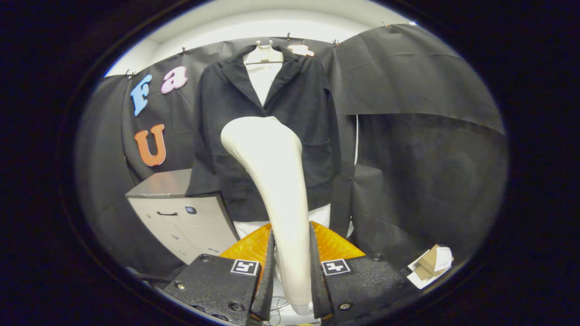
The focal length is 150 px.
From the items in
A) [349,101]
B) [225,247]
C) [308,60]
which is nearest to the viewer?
[308,60]

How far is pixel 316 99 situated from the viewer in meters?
0.39

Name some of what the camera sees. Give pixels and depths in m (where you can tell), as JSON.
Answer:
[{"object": "black woollen jacket", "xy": [312, 117], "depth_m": 0.397}, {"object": "garment steamer", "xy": [272, 181], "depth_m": 0.124}, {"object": "white hanger", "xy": [263, 55]}]

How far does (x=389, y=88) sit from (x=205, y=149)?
829 millimetres

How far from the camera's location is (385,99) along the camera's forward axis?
54.2 centimetres

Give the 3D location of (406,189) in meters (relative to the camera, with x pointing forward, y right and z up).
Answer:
(0.626, 0.628, -0.154)

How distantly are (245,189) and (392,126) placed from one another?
0.79 m

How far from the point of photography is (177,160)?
65.5cm

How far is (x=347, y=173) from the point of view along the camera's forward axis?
1005mm

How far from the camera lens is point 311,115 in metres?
0.40

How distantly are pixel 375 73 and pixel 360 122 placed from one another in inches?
17.10

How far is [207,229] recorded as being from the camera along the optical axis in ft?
1.36

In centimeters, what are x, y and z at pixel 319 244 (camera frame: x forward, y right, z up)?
(9.5, 1.9, -6.9)

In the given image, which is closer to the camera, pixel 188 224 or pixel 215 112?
pixel 215 112

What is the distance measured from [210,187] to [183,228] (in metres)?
0.28

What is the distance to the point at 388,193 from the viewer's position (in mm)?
766

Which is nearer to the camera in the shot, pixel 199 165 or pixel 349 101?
pixel 199 165

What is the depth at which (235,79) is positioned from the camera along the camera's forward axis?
301 mm
